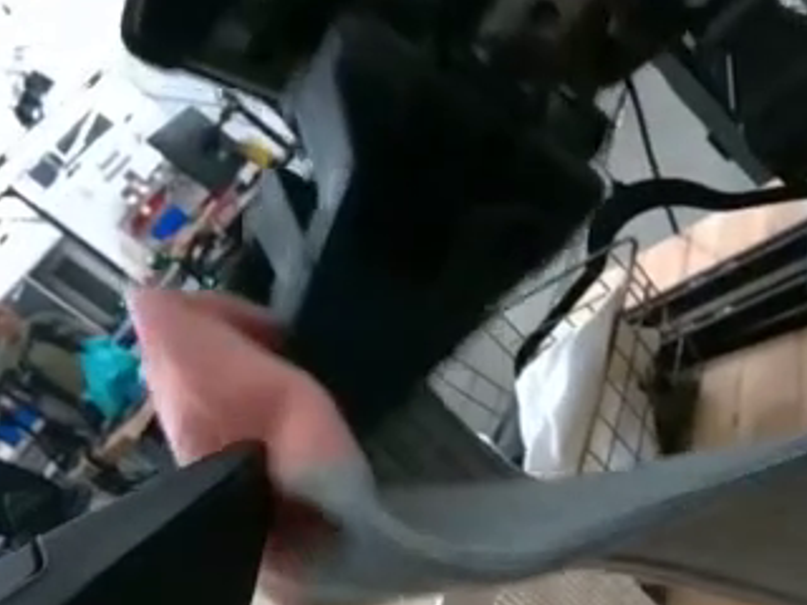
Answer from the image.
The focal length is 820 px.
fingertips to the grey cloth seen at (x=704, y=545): 26mm.
